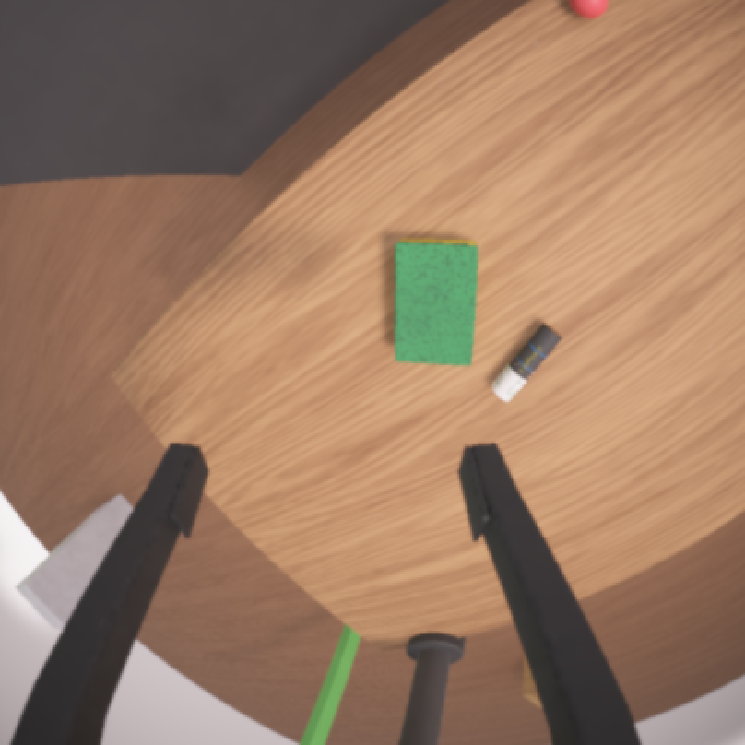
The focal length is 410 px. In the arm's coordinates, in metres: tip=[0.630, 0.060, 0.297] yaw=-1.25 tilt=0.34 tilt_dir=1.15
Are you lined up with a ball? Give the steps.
Ball: pixel (587, 0)
Where the gripper would land: (409, 300)
Error right in the picture ≈ 0.138 m
Error up in the picture ≈ 0.242 m
Picture right, in the arm's axes = (cos(yaw), sin(yaw)) = (cos(-1.25), sin(-1.25)) = (0.315, -0.949)
Picture up, in the arm's axes = (-sin(yaw), cos(yaw)) = (0.949, 0.315)
Move = error right × picture right + error up × picture up = 0.138 × (0.315, -0.949) + 0.242 × (0.949, 0.315) = (0.273, -0.055) m
New position = tip + move = (0.630, 0.060) + (0.273, -0.055) = (0.903, 0.005) m
Length of the move = √(0.273² + (-0.055)²) = 0.278 m
Lined up (within 0.02 m)? 0.278 ≥ 0.02, so no
